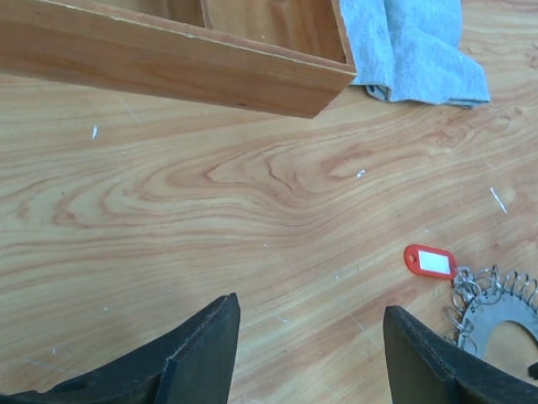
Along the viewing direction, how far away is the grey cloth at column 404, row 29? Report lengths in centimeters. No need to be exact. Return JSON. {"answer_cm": 33}
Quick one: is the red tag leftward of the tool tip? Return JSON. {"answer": false}
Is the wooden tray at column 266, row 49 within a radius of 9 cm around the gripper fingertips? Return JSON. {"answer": false}
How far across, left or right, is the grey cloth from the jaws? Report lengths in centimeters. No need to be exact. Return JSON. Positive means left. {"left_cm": -7}
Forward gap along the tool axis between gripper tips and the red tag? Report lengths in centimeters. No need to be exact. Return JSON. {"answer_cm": 11}
